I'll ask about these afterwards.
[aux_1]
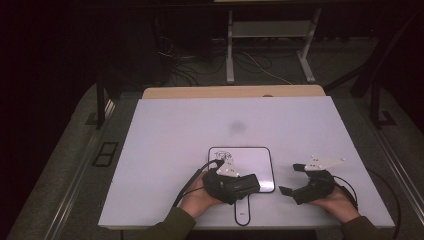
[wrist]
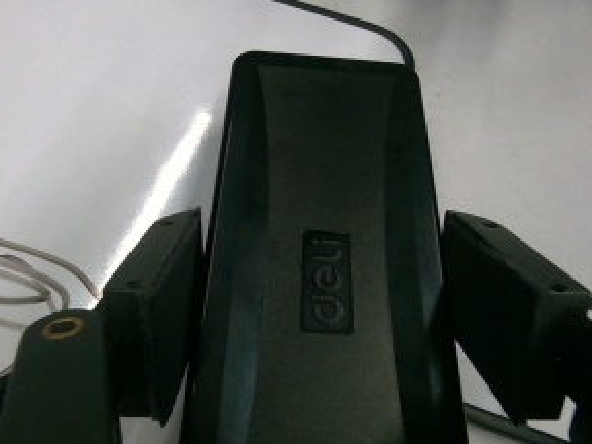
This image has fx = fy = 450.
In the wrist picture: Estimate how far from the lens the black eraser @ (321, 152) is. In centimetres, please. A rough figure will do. 9 cm.
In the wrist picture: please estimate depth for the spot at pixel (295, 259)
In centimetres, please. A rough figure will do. 8 cm.
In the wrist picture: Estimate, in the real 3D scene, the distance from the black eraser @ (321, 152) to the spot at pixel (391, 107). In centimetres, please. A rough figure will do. 2 cm.
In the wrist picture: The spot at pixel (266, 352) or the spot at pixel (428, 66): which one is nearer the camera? The spot at pixel (266, 352).
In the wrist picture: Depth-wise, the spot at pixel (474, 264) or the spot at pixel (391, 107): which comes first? The spot at pixel (474, 264).
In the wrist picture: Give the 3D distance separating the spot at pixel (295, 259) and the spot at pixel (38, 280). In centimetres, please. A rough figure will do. 7 cm.
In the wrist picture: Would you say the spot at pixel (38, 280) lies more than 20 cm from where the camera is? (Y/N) N.
